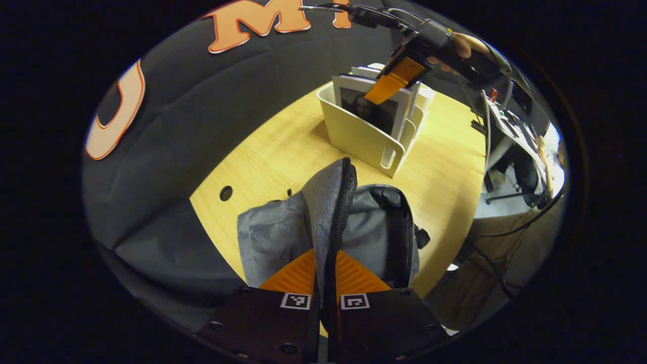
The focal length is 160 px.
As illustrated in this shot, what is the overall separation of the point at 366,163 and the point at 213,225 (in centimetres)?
50.2

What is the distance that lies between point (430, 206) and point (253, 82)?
2.103ft

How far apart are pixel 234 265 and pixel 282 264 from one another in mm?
162

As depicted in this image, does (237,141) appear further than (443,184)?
Yes

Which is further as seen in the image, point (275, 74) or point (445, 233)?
point (275, 74)

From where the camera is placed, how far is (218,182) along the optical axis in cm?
47.0

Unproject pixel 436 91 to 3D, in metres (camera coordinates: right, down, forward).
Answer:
(0.626, -0.581, 0.560)

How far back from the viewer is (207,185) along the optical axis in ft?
1.556

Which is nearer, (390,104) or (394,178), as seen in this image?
(390,104)

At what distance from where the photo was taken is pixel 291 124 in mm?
535

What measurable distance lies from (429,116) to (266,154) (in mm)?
633

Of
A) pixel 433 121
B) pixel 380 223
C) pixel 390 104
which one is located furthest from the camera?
pixel 433 121

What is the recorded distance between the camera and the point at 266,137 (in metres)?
0.524

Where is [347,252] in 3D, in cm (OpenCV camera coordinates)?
(5.2, 15.5, 30.2)

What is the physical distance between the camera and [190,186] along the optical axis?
0.441 meters

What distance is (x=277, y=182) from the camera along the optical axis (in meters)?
0.434

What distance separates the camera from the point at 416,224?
329 millimetres

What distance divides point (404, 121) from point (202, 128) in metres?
0.521

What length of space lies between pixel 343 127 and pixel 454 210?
14.96 inches

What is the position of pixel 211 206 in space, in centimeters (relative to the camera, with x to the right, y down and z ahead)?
(-36.3, 7.7, 43.6)

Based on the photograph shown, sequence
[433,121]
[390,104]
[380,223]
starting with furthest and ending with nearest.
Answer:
[433,121], [380,223], [390,104]

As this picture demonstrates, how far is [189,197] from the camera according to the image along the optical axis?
456 millimetres

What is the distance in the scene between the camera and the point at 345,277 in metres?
0.090
